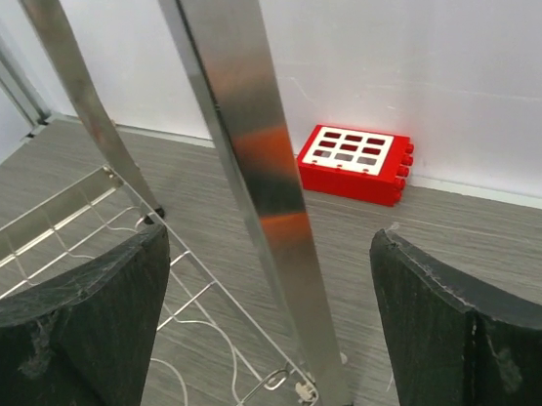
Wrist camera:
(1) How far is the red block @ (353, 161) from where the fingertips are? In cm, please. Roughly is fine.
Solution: 25 centimetres
